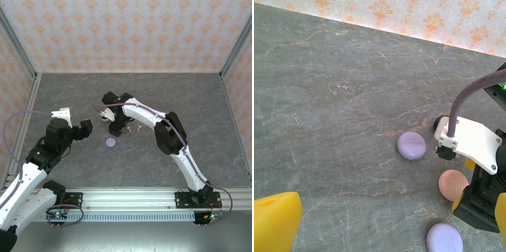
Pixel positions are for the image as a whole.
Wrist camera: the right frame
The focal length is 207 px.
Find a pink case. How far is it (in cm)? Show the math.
Pixel: (453, 184)
Edge pixels: (443, 196), (460, 172)
Apparent span = sqrt((460 - 443)^2 + (196 - 172)^2) = 29 px
True span ≈ 4.8 cm
Depth = focal length * true span / apparent span = 207 * 4.8 / 29 = 34.3 cm
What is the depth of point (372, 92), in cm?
40.4
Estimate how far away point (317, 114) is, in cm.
34.5
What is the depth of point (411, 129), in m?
0.38
